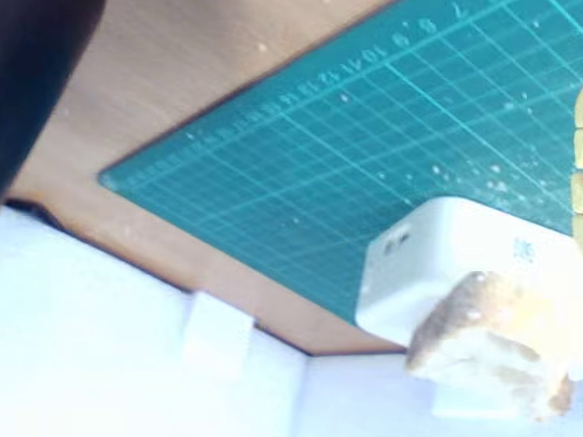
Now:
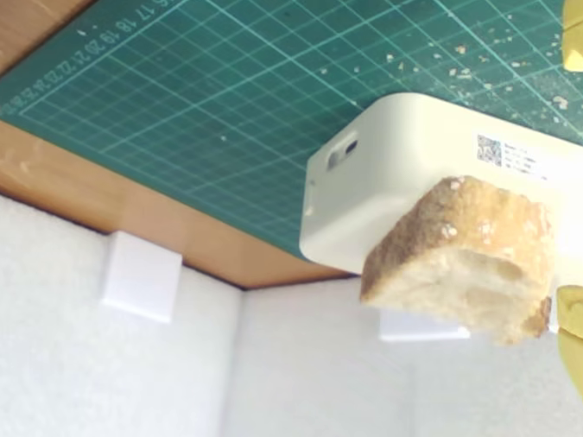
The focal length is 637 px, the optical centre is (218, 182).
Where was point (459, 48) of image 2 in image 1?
[494, 167]
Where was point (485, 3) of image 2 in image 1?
[512, 136]
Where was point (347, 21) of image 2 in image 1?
[400, 141]
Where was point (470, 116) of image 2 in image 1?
[508, 220]
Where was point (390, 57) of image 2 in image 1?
[437, 169]
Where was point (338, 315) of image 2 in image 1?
[396, 386]
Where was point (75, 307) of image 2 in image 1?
[158, 355]
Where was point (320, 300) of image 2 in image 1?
[380, 370]
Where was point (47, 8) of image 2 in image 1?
[166, 116]
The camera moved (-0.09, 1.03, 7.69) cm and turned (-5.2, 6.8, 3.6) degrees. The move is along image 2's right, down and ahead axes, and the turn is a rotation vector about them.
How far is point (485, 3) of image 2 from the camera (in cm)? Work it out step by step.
Match in image 1: (512, 136)
Lens distortion: small
Corrected for the turn = (512, 136) rotated by (5.2, -6.8, -3.6) degrees = (422, 65)
Shift in x = 422 − 485 = -63 px
Pixels from centre = 422 − 218 = 204 px
Depth = (focal length × move right − pixels from centre × move ahead) / shift = (637 × (-0.09) − 204 × 7.69) / (-63) = (-57.33 − 1568.76) / (-63) = -1626.09 / (-63) = 25.8 cm
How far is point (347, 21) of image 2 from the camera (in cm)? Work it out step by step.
Match in image 1: (400, 141)
Lens distortion: small
Corrected for the turn = (400, 141) rotated by (5.2, -6.8, -3.6) degrees = (317, 75)
Shift in y = 75 − 21 = 54 px
Pixels from centre = 75 − 182 = -107 px
Depth = (focal length × move down − pixels from centre × move ahead) / shift = (637 × 1.03 − (-107) × 7.69) / 54 = (656.11 − (-822.83)) / 54 = 1478.94 / 54 = 27.4 cm
